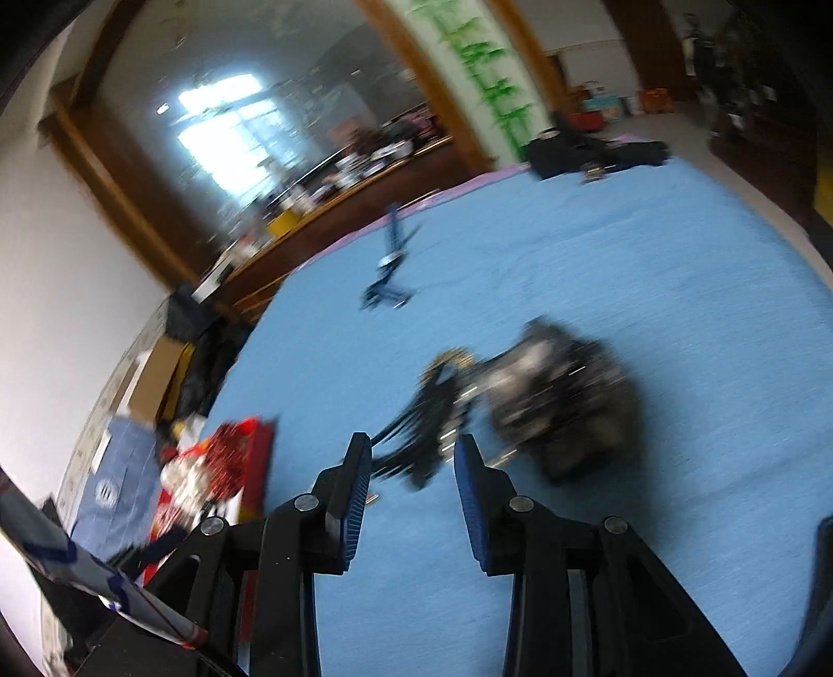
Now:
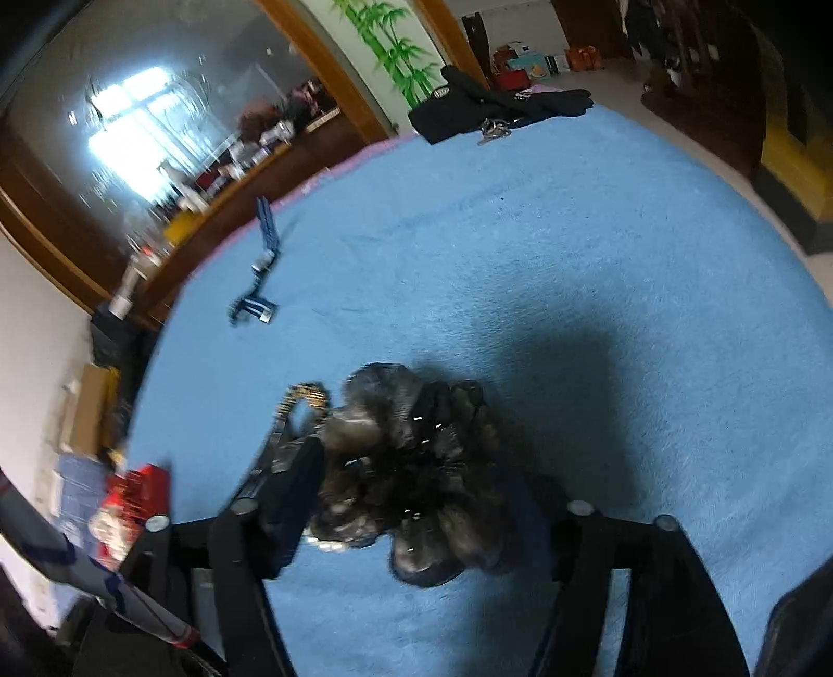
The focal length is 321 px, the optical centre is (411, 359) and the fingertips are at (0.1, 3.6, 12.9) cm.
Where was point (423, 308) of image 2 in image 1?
[552, 303]
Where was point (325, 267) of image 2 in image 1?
[458, 267]
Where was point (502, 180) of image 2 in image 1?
[603, 214]
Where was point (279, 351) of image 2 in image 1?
[416, 329]
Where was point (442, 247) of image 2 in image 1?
[562, 261]
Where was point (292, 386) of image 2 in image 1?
[435, 353]
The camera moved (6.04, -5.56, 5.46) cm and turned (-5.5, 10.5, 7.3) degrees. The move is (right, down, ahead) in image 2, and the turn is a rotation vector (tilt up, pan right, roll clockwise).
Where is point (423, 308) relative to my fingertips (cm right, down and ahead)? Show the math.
Same point in image 1: (552, 303)
Lens distortion: too large to triangulate
Depth by eye ≈ 22.6 cm
Right of the camera = (x - centre x) × depth / focal length = (423 - 411) × 22.6 / 321 = 0.8 cm
Down from the camera = (y - centre y) × depth / focal length = (308 - 359) × 22.6 / 321 = -3.6 cm
From the fingertips = (right, down, depth) - fingertips = (0.8, -3.6, 22.6) - (0.1, 3.6, 12.9) = (0.7, -7.2, 9.7) cm
Between the fingers? no
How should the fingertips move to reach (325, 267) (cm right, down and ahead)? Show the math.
Same point in image 1: (458, 267)
Lens distortion: too large to triangulate
Depth by eye ≈ 32.2 cm
Right of the camera ≈ -9.1 cm
Down from the camera ≈ -9.8 cm
From the fingertips = (right, down, depth) - fingertips = (-9.1, -9.8, 32.2) - (0.1, 3.6, 12.9) = (-9.2, -13.4, 19.3) cm
Between the fingers? no
